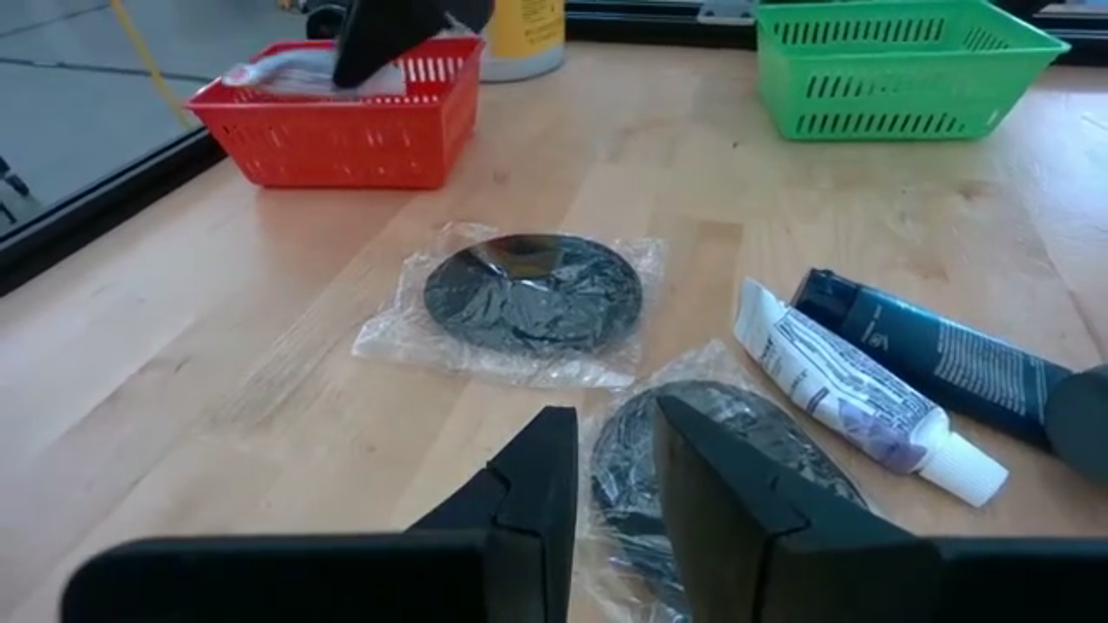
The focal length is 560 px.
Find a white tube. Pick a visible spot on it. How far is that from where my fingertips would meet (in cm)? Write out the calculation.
Where the fingertips would meet: at (610, 415), depth ≈ 11.0 cm
White tube: at (837, 383), depth ≈ 18.8 cm
Forward = object depth - fingertip depth = 18.8 - 11.0 = 7.8 cm
Right of the fingertips ≈ 8.4 cm
Down from the fingertips ≈ 0.3 cm
Distance = √(forward² + right² + down²) = √(7.8² + 8.4² + 0.3²) = 11.5 cm
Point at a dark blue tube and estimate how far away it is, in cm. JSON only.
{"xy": [991, 381], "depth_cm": 19.1}
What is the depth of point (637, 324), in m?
0.242
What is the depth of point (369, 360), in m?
0.235
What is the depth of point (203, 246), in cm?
30.7
